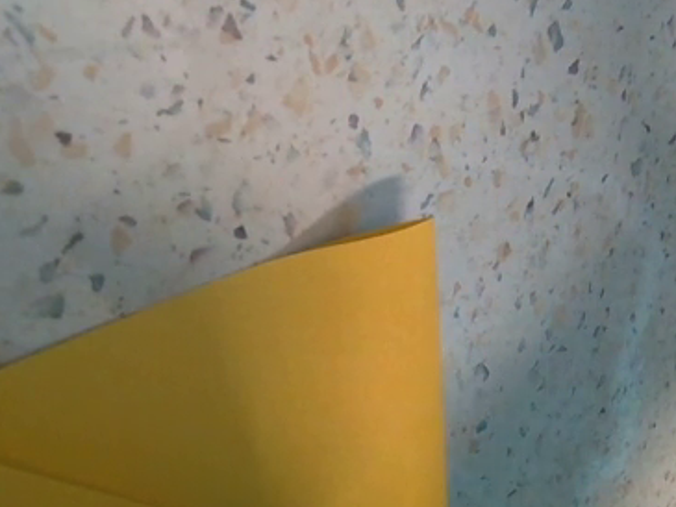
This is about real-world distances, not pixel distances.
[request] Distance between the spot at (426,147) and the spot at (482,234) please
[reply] 20 mm
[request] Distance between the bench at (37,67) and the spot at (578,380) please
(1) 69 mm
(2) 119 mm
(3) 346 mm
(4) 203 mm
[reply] (2) 119 mm
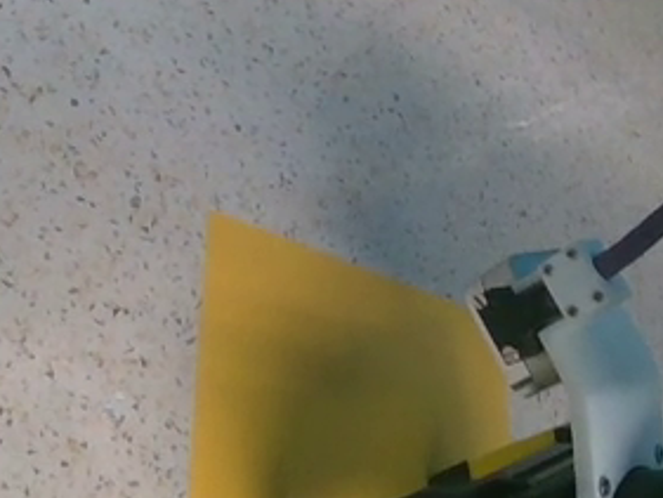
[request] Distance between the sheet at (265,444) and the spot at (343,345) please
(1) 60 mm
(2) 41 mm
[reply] (1) 60 mm
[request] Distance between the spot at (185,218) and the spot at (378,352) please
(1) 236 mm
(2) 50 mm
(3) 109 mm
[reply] (3) 109 mm
